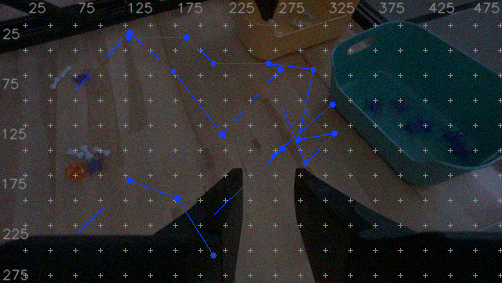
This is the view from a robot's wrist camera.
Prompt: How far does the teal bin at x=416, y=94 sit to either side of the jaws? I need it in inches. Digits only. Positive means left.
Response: -9

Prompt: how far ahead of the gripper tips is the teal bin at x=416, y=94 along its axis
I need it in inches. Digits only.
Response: 11

